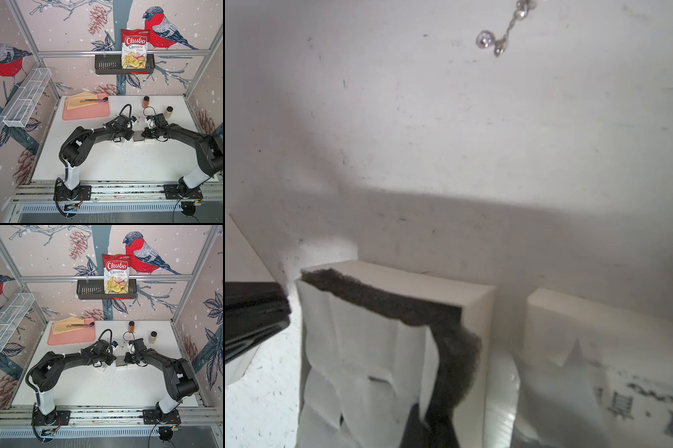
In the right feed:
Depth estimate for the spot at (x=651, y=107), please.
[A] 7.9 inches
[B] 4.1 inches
B

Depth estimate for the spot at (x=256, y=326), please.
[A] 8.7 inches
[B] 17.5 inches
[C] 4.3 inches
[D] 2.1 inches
C

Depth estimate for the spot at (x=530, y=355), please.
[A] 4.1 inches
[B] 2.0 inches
A

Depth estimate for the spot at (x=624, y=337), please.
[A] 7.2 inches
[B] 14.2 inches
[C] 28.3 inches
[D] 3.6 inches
D

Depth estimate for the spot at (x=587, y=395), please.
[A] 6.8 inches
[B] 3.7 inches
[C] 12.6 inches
B

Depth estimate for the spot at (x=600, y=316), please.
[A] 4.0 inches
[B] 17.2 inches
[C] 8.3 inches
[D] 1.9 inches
A

